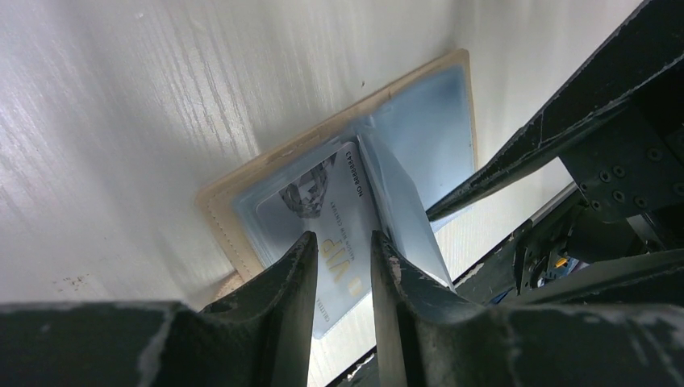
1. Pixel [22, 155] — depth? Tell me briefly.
The z-distance from the camera to pixel [22, 155] is 9.7 centimetres.
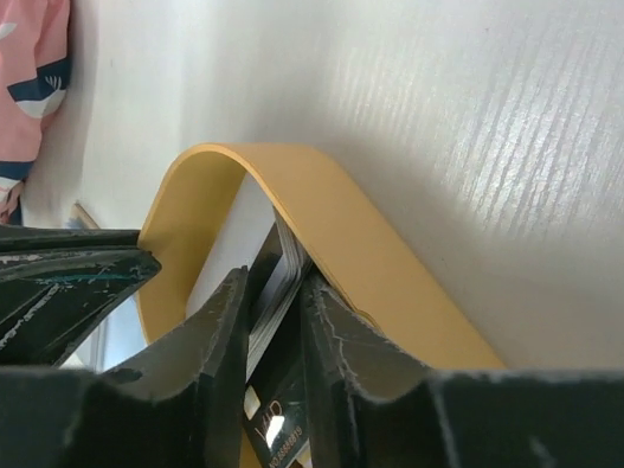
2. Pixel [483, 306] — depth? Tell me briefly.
The z-distance from the camera to pixel [483, 306] is 14.8 centimetres.
